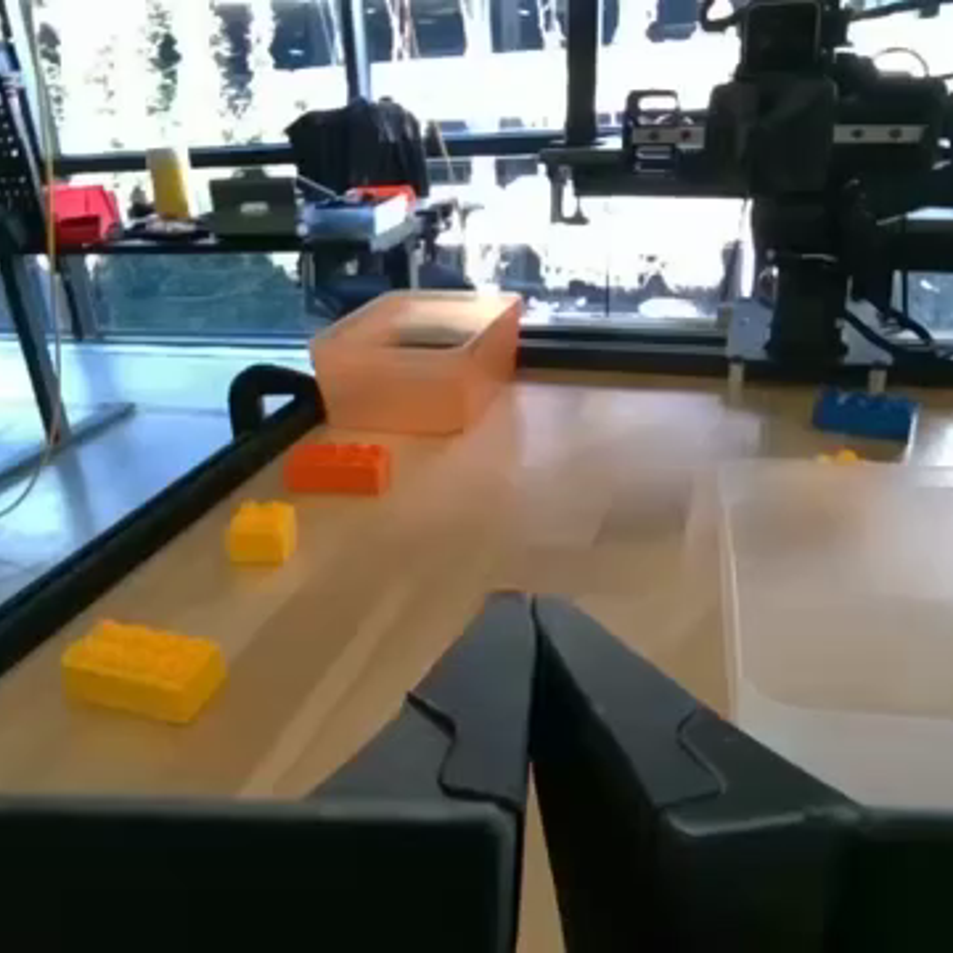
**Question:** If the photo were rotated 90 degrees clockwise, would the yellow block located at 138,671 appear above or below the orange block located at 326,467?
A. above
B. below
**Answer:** A. above

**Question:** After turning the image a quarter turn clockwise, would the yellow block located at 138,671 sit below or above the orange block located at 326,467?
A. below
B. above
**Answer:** B. above

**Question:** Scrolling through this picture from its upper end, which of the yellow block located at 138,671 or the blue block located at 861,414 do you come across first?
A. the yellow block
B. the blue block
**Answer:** B. the blue block

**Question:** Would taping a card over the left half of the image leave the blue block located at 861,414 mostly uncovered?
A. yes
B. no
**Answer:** A. yes

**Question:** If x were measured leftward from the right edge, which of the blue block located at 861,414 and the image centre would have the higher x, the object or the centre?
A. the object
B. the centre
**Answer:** B. the centre

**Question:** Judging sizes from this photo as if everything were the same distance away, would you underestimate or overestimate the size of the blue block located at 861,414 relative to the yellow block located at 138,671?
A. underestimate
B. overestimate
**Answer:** A. underestimate

